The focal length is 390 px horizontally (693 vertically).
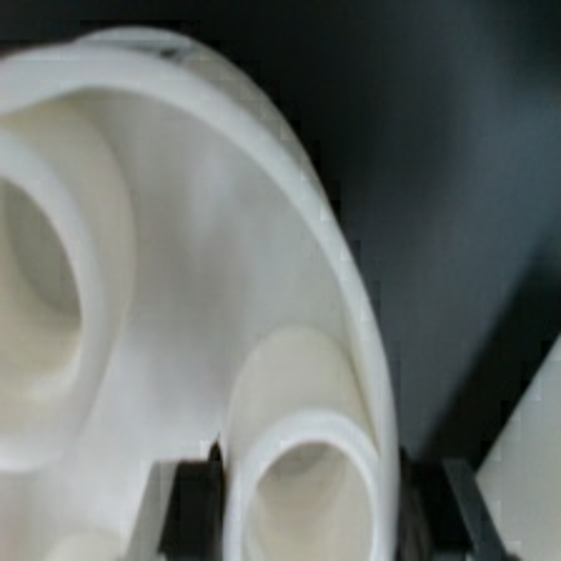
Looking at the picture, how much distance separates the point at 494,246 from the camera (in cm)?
10.9

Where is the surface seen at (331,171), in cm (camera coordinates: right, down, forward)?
(1.2, -1.5, 10.1)

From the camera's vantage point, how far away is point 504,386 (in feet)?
0.398

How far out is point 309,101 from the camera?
0.096m

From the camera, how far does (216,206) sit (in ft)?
0.276

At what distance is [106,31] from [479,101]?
0.089m

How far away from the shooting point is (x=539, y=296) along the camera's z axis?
11.4 centimetres

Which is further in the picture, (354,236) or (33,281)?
(354,236)

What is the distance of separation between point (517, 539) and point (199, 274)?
97 millimetres

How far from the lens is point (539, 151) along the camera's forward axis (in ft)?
0.340

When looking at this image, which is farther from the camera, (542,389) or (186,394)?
(542,389)

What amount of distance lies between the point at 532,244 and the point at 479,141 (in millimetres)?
25

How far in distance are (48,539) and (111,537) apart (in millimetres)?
16

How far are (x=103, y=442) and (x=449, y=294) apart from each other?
0.095m

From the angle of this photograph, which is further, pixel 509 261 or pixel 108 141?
pixel 509 261

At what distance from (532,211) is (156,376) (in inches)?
3.99

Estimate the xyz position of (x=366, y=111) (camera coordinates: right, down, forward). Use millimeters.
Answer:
(20, -23, 98)

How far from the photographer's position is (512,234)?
0.109m

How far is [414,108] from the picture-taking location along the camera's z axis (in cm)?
9.9

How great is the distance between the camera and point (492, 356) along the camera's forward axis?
4.66 inches

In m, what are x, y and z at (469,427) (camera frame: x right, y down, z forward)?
(0.058, 0.027, 0.124)
